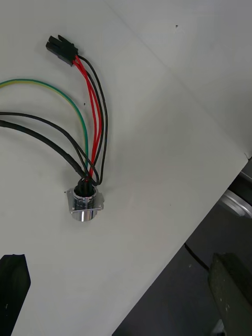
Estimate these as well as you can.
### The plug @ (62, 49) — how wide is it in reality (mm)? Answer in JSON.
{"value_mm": 15}

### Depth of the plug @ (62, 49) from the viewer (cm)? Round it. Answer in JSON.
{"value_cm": 17}

